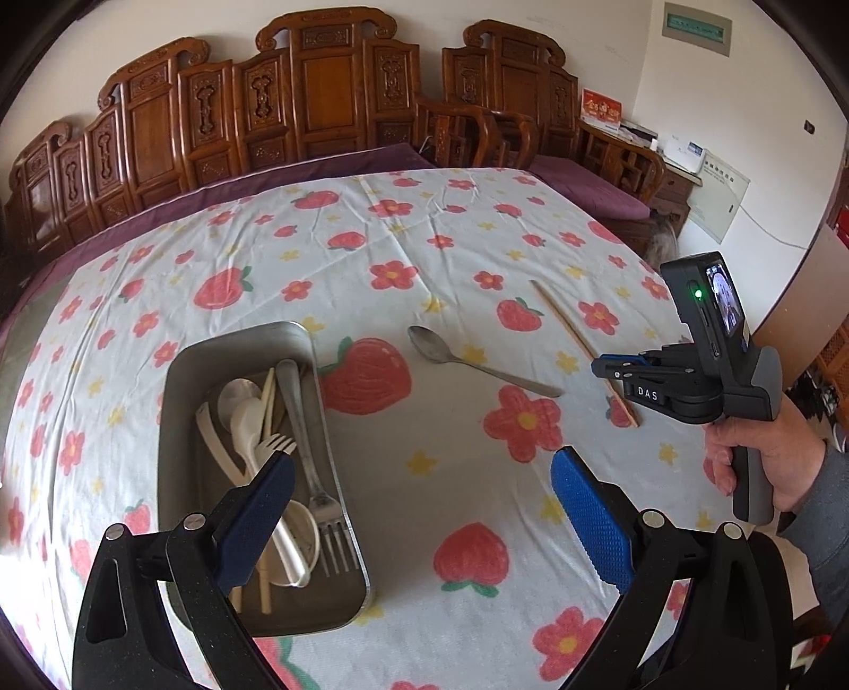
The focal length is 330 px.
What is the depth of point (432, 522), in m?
0.198
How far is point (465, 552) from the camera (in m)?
0.186
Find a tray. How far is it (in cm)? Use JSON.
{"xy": [192, 482], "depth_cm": 18.4}
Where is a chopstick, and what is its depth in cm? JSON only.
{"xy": [544, 291], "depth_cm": 35.9}
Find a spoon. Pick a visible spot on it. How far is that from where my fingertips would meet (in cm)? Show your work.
Where the fingertips would meet: pixel (423, 446), depth: about 13.1 cm
Spoon: pixel (429, 343), depth: about 29.2 cm
Forward = object depth - fingertip depth = 29.2 - 13.1 = 16.1 cm
Right of the fingertips: about 0.5 cm
Down from the fingertips: about -5.1 cm
Total distance = sqrt(forward^2 + right^2 + down^2) = sqrt(16.1^2 + 0.5^2 + (-5.1)^2) = 16.9 cm
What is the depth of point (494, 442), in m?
0.238
